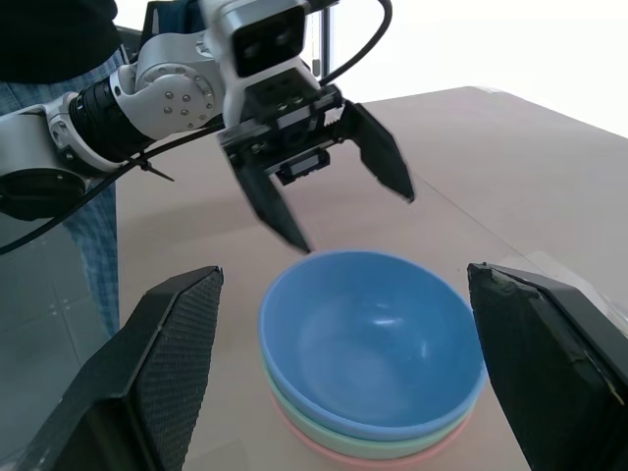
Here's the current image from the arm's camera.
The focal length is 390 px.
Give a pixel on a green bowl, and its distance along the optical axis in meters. (392, 447), 0.193 m
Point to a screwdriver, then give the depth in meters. I don't see a screwdriver.
